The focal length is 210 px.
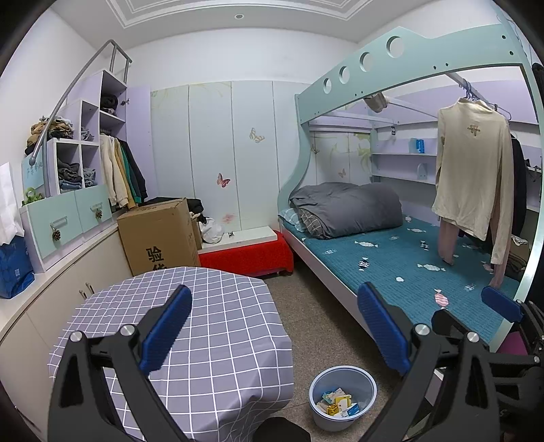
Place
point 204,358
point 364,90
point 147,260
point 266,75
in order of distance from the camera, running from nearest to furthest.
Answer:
point 204,358
point 364,90
point 147,260
point 266,75

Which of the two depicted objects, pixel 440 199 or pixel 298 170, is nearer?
pixel 440 199

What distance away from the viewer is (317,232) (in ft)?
4.78

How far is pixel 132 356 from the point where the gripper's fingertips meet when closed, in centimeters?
9.4

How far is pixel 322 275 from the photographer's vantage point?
4.034ft

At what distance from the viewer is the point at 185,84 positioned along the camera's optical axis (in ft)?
4.87

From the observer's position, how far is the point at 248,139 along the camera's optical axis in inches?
70.42

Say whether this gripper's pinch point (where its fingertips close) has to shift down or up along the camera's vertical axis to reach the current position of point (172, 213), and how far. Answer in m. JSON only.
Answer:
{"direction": "up", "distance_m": 0.116}

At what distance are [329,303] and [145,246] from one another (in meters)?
1.32

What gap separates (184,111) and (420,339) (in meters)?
2.05

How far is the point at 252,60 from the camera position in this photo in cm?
156.8

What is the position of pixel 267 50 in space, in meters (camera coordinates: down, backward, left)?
(-1.805, -1.562, 0.070)

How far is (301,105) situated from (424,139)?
117.5 centimetres

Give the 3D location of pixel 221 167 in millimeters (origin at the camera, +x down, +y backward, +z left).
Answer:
(-543, -1796, 470)

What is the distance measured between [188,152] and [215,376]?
1816mm

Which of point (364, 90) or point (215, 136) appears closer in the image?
point (364, 90)

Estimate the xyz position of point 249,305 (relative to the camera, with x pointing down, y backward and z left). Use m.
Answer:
(0.172, -0.436, 0.054)

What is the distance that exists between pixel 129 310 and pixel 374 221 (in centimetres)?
159.2

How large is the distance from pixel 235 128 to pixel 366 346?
1.96 metres

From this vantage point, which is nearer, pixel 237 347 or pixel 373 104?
pixel 237 347

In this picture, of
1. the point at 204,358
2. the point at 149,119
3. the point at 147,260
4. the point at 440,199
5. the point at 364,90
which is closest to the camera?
the point at 204,358

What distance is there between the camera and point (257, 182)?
6.283 ft

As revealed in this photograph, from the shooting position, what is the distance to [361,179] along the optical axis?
85.44 inches

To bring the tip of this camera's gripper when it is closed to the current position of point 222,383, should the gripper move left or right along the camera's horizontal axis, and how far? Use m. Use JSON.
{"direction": "left", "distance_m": 0.078}

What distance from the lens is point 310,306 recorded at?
1.42 meters

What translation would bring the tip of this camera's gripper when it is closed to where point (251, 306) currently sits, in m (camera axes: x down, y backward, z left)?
(0.138, -0.302, 0.050)

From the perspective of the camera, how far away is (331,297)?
1479 mm
